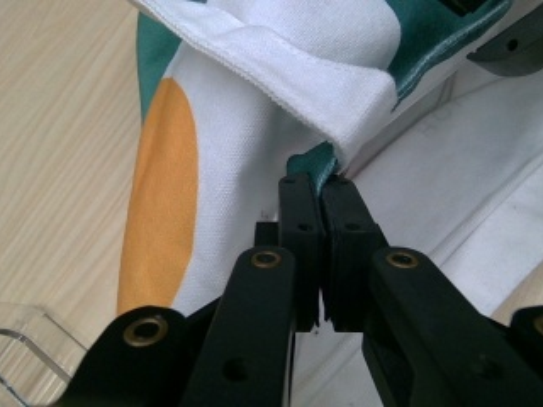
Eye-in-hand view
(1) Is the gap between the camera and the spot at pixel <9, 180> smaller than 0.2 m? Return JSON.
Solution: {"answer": false}
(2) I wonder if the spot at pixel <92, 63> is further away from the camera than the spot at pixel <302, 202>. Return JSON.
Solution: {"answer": true}
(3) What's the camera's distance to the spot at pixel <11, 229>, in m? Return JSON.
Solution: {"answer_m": 0.244}
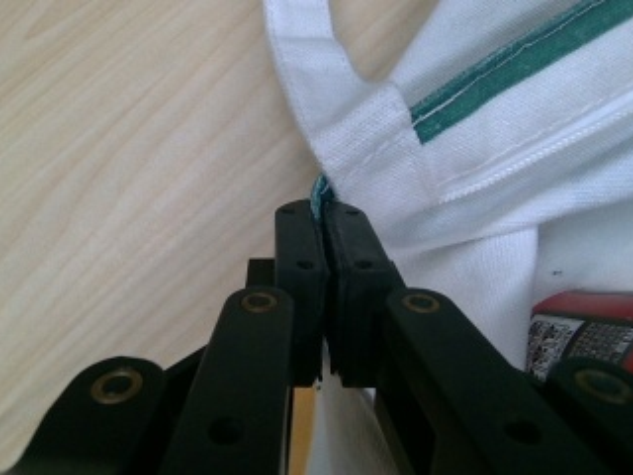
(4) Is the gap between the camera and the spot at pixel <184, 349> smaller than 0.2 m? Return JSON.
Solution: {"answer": true}
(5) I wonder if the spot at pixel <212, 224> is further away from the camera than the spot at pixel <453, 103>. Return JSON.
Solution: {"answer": true}
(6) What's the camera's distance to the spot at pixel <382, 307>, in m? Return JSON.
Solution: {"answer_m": 0.077}
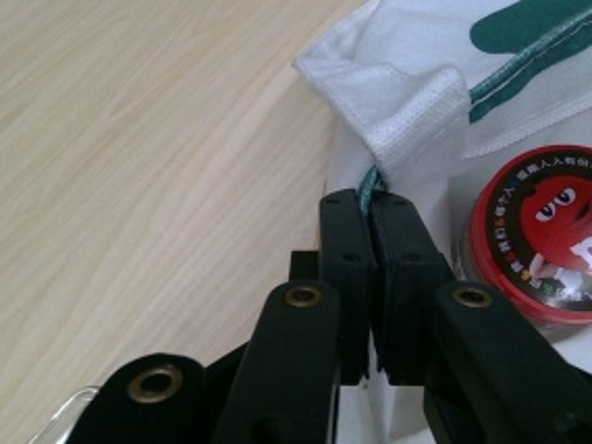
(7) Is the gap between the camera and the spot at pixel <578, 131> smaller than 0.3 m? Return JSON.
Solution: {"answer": true}
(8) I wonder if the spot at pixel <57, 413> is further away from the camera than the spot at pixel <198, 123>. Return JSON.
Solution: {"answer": false}
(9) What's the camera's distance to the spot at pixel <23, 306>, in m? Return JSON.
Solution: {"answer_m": 0.268}
